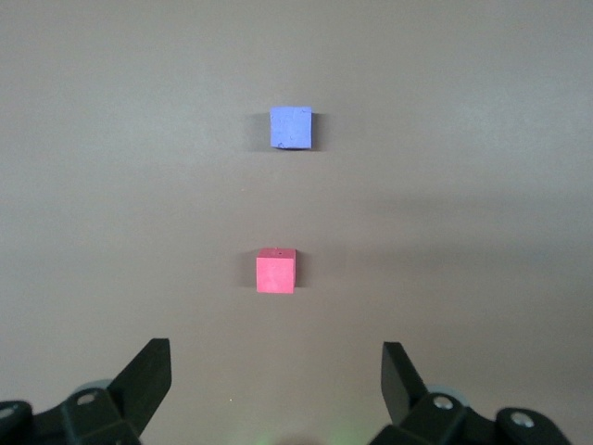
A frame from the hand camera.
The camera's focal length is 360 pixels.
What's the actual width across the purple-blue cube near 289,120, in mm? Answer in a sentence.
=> From the image, the width of the purple-blue cube near 289,120 is estimated at 59 mm.
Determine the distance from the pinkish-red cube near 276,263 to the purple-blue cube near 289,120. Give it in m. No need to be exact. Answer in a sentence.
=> The Euclidean distance from the pinkish-red cube near 276,263 to the purple-blue cube near 289,120 measures 0.22 m.
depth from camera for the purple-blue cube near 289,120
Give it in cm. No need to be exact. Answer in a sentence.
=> From the lens, the purple-blue cube near 289,120 is about 53 cm away.
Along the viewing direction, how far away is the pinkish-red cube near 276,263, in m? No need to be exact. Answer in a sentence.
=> The estimated depth of the pinkish-red cube near 276,263 from the camera is 0.57 m.
